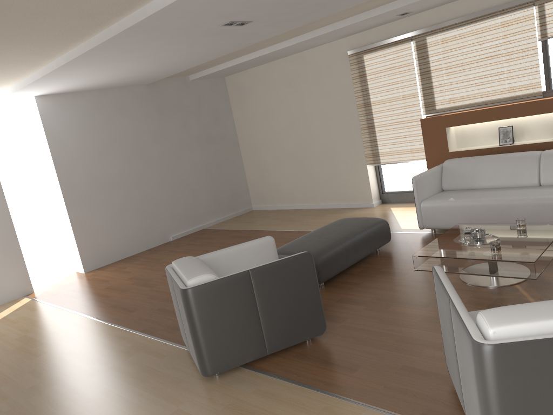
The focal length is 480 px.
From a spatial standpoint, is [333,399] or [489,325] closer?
[489,325]

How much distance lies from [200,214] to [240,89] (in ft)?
7.70

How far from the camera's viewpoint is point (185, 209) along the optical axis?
8.07m

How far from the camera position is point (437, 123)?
6.15m

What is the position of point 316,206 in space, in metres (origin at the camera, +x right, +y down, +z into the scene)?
(0.67, -0.01, 8.04)

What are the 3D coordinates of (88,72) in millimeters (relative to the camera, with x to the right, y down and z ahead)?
(-2149, -1539, 5469)

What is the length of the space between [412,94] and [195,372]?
4.69 m

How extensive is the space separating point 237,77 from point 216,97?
0.52 m

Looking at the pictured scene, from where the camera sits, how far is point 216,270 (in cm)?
376

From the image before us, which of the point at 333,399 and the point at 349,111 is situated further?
the point at 349,111

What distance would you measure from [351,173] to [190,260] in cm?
440

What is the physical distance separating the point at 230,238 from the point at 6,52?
389cm

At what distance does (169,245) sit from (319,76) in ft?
11.5

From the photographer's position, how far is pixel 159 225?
770 centimetres

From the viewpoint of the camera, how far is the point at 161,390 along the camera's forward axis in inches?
123

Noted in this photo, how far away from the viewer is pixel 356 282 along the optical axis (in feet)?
14.3

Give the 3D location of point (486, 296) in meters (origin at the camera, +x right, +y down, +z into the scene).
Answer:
(1.55, 0.66, 3.54)

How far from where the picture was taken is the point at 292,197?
27.5 ft

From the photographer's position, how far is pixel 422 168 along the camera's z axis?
22.5 ft

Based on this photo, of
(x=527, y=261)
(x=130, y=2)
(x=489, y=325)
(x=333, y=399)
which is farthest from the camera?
(x=130, y=2)

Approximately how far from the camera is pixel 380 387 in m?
2.68

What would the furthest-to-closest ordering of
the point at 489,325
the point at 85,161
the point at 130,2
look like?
the point at 85,161, the point at 130,2, the point at 489,325

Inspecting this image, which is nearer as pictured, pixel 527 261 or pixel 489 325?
pixel 489 325
